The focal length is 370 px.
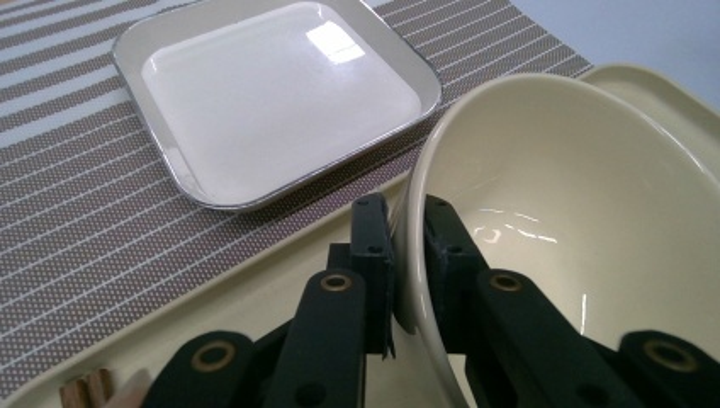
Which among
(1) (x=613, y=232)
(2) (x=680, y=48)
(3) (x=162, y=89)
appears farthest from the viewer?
(2) (x=680, y=48)

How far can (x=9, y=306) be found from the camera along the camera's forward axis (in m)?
0.153

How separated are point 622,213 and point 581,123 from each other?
0.041 meters

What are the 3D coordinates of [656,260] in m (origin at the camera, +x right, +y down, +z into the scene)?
(0.103, 0.020, 0.128)

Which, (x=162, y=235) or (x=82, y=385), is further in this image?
(x=162, y=235)

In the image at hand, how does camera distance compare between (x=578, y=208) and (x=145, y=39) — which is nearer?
(x=578, y=208)

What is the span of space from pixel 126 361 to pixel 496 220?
168 millimetres

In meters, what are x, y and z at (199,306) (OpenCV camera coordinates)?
(-0.067, 0.042, 0.152)

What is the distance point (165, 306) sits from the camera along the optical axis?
145 mm

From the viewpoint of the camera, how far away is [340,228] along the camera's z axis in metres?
0.172

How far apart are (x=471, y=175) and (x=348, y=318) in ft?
0.371

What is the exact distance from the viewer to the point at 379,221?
9.1cm

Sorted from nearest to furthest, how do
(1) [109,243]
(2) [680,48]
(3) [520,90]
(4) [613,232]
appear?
(3) [520,90]
(4) [613,232]
(1) [109,243]
(2) [680,48]

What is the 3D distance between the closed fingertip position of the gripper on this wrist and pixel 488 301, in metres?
0.051

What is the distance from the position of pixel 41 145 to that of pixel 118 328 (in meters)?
0.115

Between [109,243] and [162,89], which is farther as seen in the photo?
[162,89]

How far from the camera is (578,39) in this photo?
10.42 inches

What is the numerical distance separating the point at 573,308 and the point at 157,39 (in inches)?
10.73

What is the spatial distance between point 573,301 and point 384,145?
119 millimetres

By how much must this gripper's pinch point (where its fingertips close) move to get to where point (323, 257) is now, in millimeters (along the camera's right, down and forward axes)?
(-27, 17, 54)

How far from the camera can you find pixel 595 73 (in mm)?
228

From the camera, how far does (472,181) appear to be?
0.531 ft

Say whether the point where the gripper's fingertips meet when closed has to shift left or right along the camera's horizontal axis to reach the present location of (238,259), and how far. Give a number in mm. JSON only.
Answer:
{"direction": "left", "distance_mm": 65}

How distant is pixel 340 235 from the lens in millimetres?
172

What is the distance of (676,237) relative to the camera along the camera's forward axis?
118mm

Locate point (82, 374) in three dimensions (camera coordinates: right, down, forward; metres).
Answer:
(-0.105, 0.064, 0.137)

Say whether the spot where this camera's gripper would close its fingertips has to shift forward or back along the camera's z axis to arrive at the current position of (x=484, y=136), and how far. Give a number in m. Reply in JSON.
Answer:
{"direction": "forward", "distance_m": 0.019}
